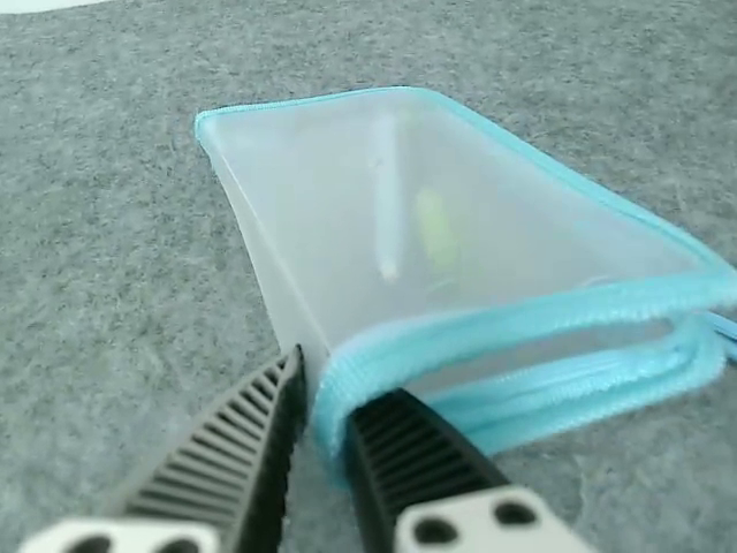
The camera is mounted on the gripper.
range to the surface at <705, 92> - 0.250m.
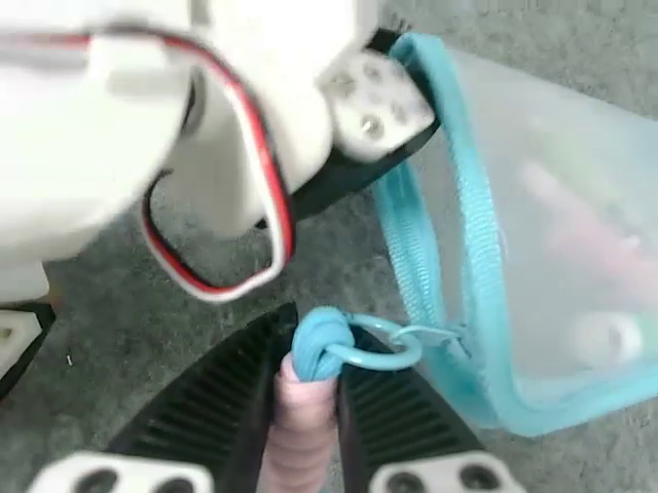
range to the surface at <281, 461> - 0.122m.
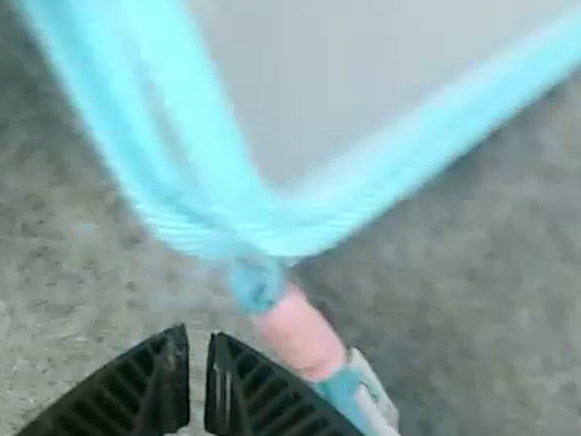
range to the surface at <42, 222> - 0.190m.
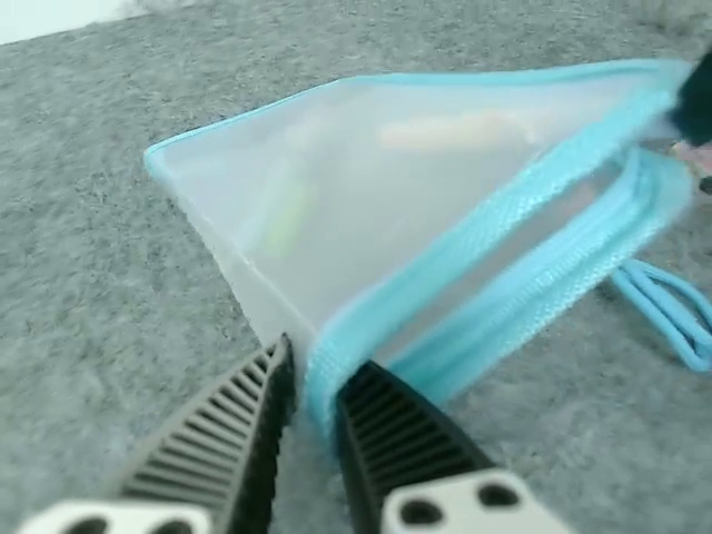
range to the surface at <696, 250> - 0.211m.
